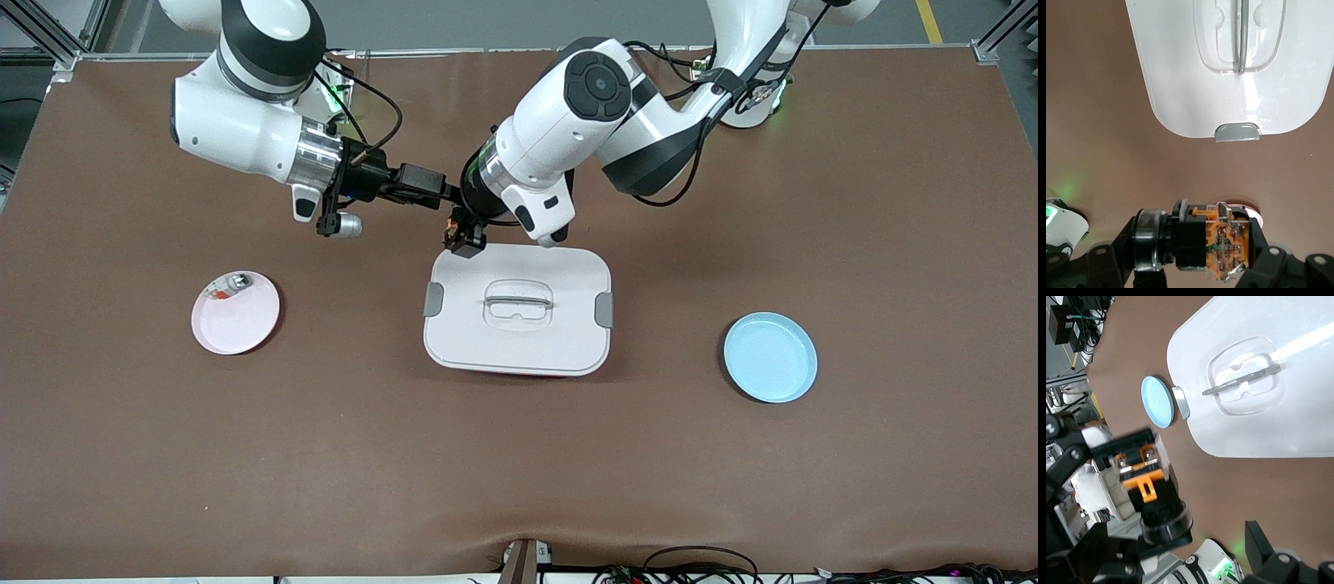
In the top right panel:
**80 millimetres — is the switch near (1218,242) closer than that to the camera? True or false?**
False.

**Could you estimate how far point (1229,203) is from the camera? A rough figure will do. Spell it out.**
Six hundred seventy-five millimetres.

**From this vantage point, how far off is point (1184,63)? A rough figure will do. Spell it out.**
Two hundred eighty-two millimetres.

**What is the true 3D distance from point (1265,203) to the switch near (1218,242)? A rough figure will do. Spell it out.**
Five hundred ninety-six millimetres.

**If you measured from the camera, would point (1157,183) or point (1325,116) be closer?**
Point (1325,116).

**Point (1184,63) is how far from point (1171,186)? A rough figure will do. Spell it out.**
Four hundred twenty-five millimetres.

